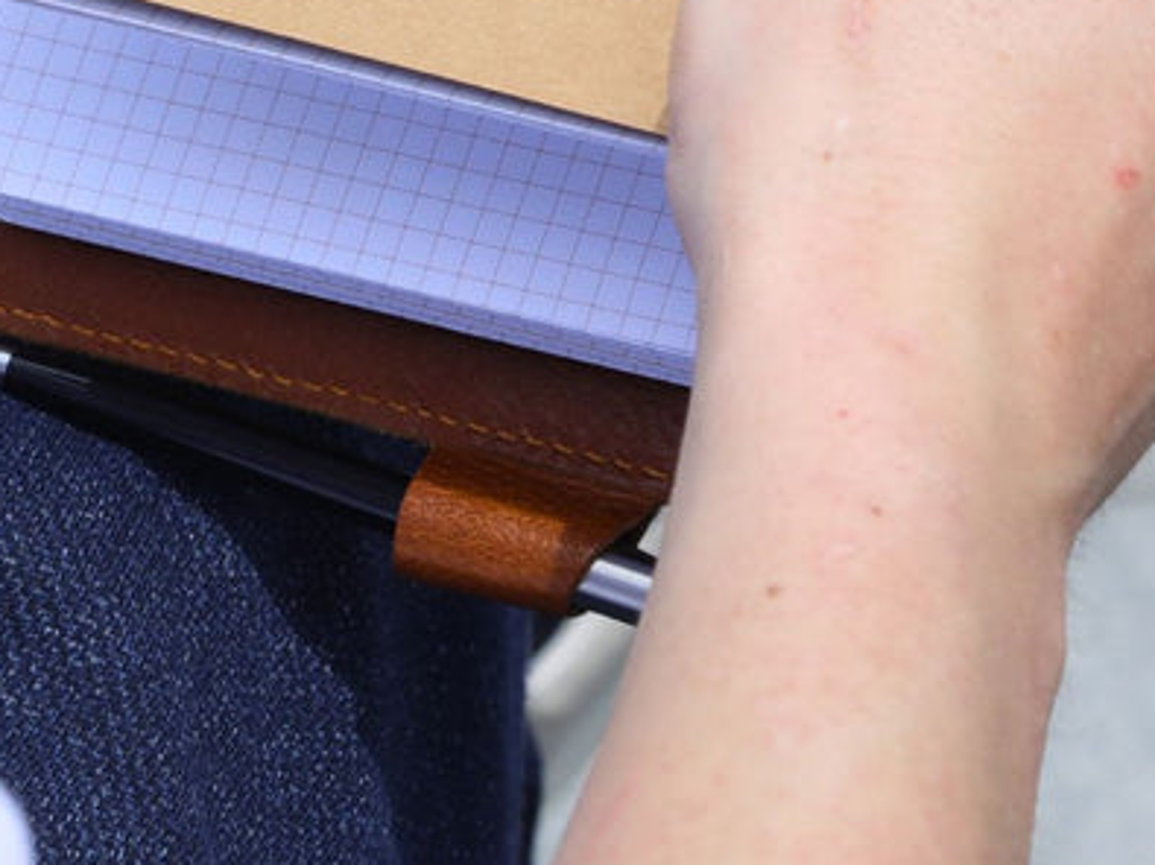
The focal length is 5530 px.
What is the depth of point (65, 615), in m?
0.563
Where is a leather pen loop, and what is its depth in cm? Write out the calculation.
Position in the image: (510, 530)
Endpoints: (396, 527), (641, 527)
Apparent size = 641 - 396 = 245 px
Actual size: about 2.6 cm
Distance from the camera = focal length * actual size / apparent size = 5530 * 2.6 / 245 = 58.7 cm
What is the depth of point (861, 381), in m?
0.489
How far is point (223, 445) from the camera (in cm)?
59.3
